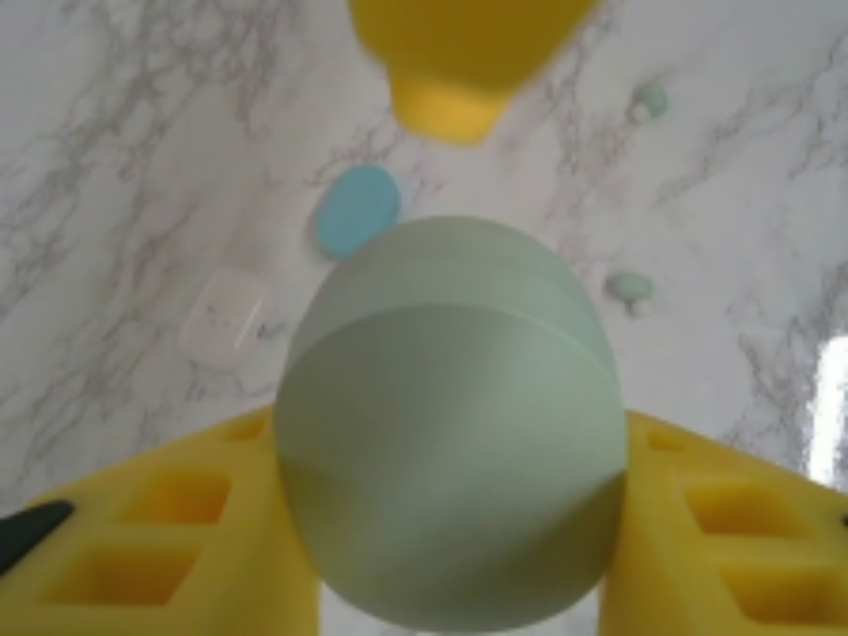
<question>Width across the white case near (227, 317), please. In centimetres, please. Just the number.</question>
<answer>4.2</answer>
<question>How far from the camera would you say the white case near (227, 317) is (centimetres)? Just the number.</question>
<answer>35.0</answer>
